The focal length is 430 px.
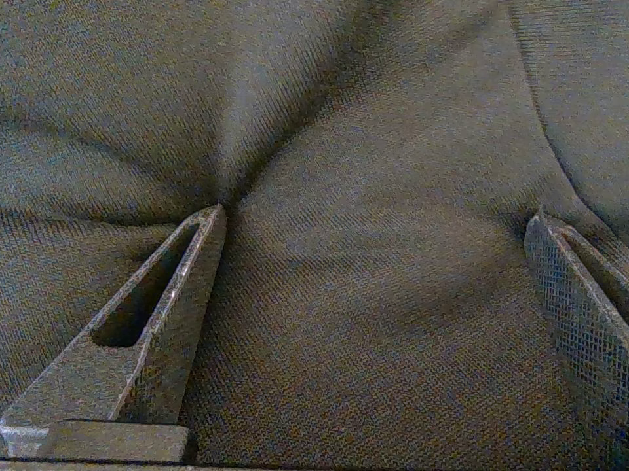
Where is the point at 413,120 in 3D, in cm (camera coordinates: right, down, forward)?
(3.0, -3.4, 12.5)

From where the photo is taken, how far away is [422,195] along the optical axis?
0.12m

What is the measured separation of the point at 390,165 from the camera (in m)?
0.12

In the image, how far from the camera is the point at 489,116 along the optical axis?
0.12 meters

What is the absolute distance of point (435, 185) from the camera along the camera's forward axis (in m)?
0.12

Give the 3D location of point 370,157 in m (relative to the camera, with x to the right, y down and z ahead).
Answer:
(0.016, -0.022, 0.123)

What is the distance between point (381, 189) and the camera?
0.12 m

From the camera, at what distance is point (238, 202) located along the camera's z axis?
124 mm

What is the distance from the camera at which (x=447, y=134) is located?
0.12m

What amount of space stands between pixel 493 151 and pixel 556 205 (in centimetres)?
2.9

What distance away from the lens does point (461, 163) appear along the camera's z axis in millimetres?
124

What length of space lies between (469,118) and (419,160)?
0.82 inches

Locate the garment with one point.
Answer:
(366, 130)
